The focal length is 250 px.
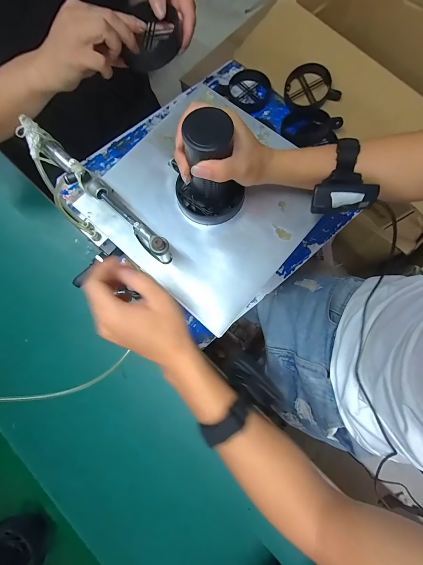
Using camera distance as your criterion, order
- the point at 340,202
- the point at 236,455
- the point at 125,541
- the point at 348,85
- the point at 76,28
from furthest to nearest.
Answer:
the point at 348,85 > the point at 125,541 > the point at 76,28 > the point at 340,202 > the point at 236,455

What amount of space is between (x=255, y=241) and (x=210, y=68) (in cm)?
103.9

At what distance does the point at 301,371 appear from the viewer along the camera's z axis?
464 mm

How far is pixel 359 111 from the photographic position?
566 millimetres

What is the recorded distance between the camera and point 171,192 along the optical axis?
0.380m

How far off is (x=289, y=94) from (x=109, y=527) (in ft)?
3.125

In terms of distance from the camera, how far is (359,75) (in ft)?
1.850

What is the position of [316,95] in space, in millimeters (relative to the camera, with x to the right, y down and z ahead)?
(246, -439, 580)

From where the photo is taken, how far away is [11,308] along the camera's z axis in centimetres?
49.4

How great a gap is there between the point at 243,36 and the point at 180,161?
0.994 m

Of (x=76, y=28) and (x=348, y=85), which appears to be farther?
(x=348, y=85)

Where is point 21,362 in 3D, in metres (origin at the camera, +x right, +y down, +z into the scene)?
(-0.359, 0.150, 0.467)

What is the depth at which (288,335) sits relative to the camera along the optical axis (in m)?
0.512

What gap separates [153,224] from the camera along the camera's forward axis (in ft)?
1.209

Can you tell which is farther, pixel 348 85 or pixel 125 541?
pixel 348 85

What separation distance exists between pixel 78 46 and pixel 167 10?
5.65 inches

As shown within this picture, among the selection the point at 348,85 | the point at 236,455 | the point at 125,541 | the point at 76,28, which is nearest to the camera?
the point at 236,455

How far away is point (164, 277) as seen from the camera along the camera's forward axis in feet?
1.163

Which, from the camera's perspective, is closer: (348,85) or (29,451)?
(29,451)

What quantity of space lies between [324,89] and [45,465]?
0.960 m

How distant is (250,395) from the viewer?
2.946ft

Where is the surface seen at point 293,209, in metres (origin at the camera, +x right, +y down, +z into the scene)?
(0.121, -0.108, 0.363)

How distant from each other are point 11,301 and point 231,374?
0.733m
